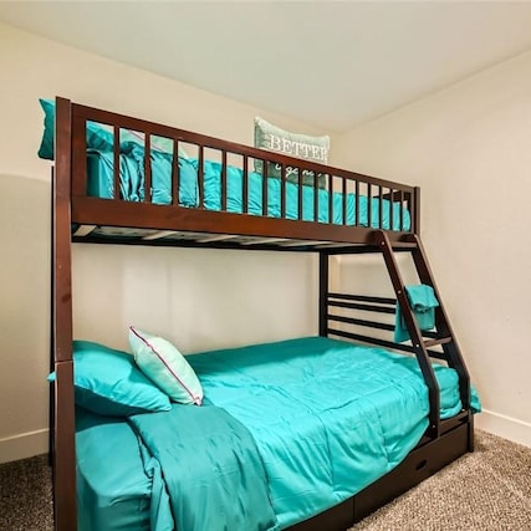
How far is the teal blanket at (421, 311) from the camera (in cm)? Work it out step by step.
Edges: (408, 284), (408, 340)
Physical span: about 34.3 cm
Span in the image = 340 - 284 = 56 px
Focal length: about 340 px
Depth = focal length * physical span / span in the image = 340 * 34.3 / 56 = 208.2 cm
